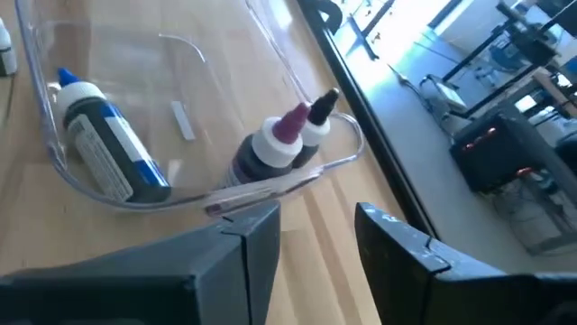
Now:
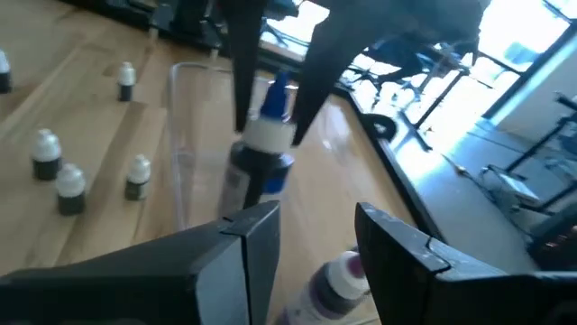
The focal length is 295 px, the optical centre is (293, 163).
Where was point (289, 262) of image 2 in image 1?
[219, 148]
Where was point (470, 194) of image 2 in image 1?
[409, 103]
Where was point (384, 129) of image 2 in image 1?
[327, 17]
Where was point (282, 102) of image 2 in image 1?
moved
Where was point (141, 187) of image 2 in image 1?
[5, 55]
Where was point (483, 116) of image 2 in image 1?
[429, 26]
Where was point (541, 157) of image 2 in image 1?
[473, 67]
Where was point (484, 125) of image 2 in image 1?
[429, 34]
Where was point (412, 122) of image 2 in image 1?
[361, 29]
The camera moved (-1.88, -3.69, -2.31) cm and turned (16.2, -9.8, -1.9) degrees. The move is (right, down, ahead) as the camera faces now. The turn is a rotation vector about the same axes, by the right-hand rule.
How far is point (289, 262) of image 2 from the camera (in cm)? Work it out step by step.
Same point in image 1: (219, 148)
Lens distortion: small
Corrected for the turn = (219, 148) rotated by (-16.2, 9.8, 1.9) degrees = (269, 230)
Disparity in y = 230 - 262 = -32 px
Pixels from centre = 230 - 163 = 67 px
Depth = (focal length * move down - pixels from centre * move ahead) / disparity = (295 * (-3.69) - 67 * (-2.31)) / (-32) = (-1088.55 - (-154.77)) / (-32) = -933.78 / (-32) = 29.2 cm
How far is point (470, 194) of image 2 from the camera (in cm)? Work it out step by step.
Same point in image 1: (409, 103)
Lens distortion: small
Corrected for the turn = (409, 103) rotated by (-16.2, 9.8, 1.9) degrees = (471, 191)
Disparity in y = 191 - 194 = -3 px, too small to triangulate
Depth by eye ≈ 261.2 cm
